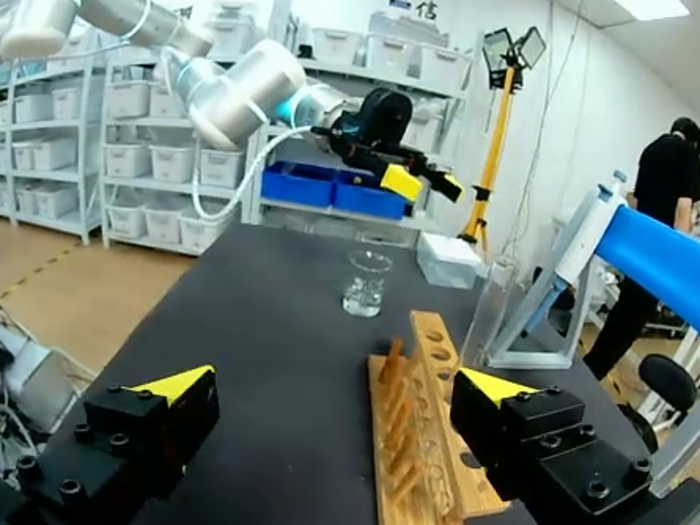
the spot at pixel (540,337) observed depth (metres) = 0.52
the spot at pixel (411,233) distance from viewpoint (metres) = 2.44
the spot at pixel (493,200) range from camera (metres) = 2.43
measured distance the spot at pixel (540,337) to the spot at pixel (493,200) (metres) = 2.17
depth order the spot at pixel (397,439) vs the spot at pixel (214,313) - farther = spot at pixel (214,313)
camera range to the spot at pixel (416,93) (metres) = 1.88
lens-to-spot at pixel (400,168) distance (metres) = 0.34
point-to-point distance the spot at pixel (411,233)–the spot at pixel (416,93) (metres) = 1.02
